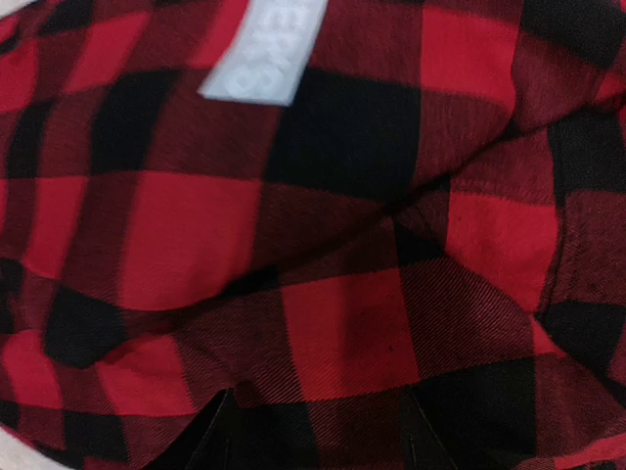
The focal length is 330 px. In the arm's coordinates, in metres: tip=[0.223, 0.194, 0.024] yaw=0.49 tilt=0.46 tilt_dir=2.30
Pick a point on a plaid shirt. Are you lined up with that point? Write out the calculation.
Plaid shirt: at (412, 225)
Where the gripper would land: (319, 403)
Gap right in the picture ≈ 0.029 m
Gap up in the picture ≈ 0.054 m
Picture right, in the arm's axes = (cos(yaw), sin(yaw)) = (cos(0.49), sin(0.49)) = (0.882, 0.471)
Picture up, in the arm's axes = (-sin(yaw), cos(yaw)) = (-0.471, 0.882)
Move = gap right × picture right + gap up × picture up = 0.029 × (0.882, 0.471) + 0.054 × (-0.471, 0.882) = (0.000, 0.061) m
New position = tip + move = (0.223, 0.194) + (0.000, 0.061) = (0.223, 0.255) m
Distance to move = √(0.000² + 0.061²) = 0.061 m
Lined up (within 0.02 m)? 0.061 ≥ 0.02, so no
